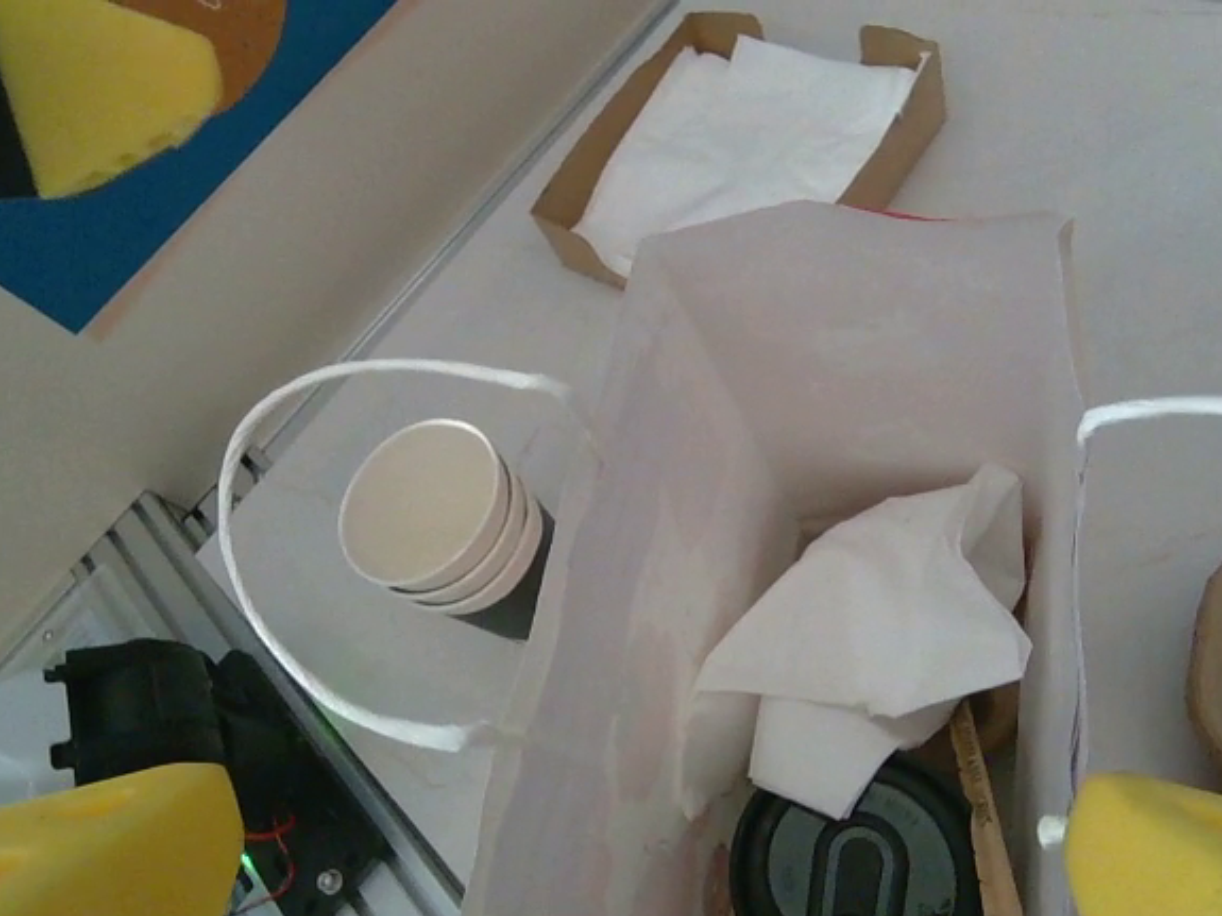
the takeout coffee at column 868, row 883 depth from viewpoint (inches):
10.5
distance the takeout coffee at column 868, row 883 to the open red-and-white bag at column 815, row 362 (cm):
17.0
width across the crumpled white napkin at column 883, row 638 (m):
0.084
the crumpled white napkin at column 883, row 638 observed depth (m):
0.313
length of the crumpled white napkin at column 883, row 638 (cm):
13.4
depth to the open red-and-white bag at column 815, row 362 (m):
0.278
